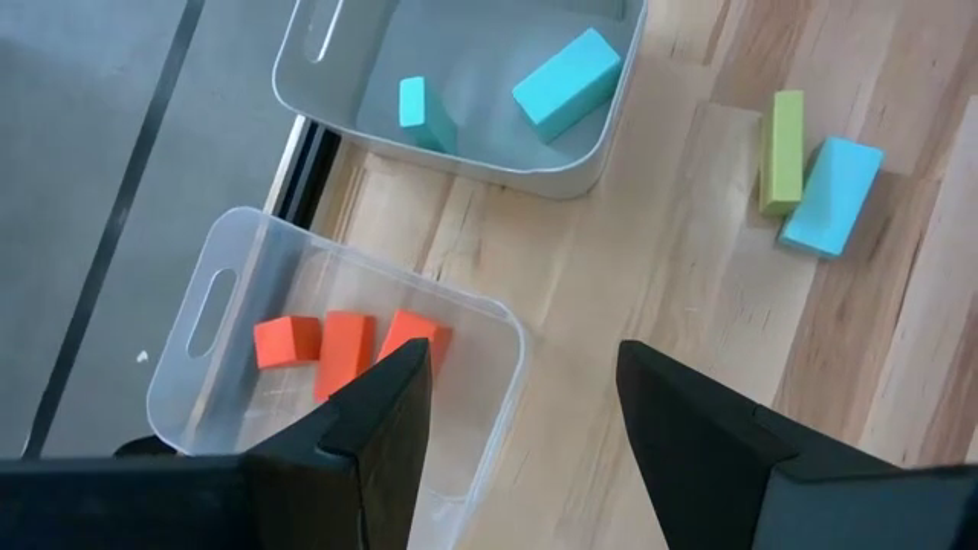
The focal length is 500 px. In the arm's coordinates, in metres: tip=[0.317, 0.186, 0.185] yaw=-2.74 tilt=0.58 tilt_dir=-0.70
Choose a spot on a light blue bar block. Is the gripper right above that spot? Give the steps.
Light blue bar block: pixel (425, 121)
Spot straight below the gripper: (603, 361)
Gap right in the picture ≈ -0.090 m
Gap up in the picture ≈ 0.135 m
Picture right, in the arm's axes = (cos(yaw), sin(yaw)) = (cos(-2.74), sin(-2.74)) = (-0.920, -0.391)
Picture up, in the arm's axes = (-sin(yaw), cos(yaw)) = (0.391, -0.920)
Move = gap right × picture right + gap up × picture up = -0.090 × (-0.920, -0.391) + 0.135 × (0.391, -0.920) = (0.136, -0.089) m
New position = tip + move = (0.317, 0.186) + (0.136, -0.089) = (0.453, 0.097) m
Length of the move = √(0.136² + (-0.089)²) = 0.163 m
Lined up (within 0.02 m)? 0.163 ≥ 0.02, so no
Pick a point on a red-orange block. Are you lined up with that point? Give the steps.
Red-orange block: pixel (286, 335)
Spot straight below the gripper: (603, 361)
Gap right in the picture ≈ -0.195 m
Gap up in the picture ≈ 0.016 m
Picture right, in the arm's axes = (cos(yaw), sin(yaw)) = (cos(-2.74), sin(-2.74)) = (-0.920, -0.391)
Picture up, in the arm's axes = (-sin(yaw), cos(yaw)) = (0.391, -0.920)
Move = gap right × picture right + gap up × picture up = -0.195 × (-0.920, -0.391) + 0.016 × (0.391, -0.920) = (0.186, 0.062) m
New position = tip + move = (0.317, 0.186) + (0.186, 0.062) = (0.503, 0.248) m
Length of the move = √(0.186² + 0.062²) = 0.196 m
Lined up (within 0.02 m)? 0.196 ≥ 0.02, so no
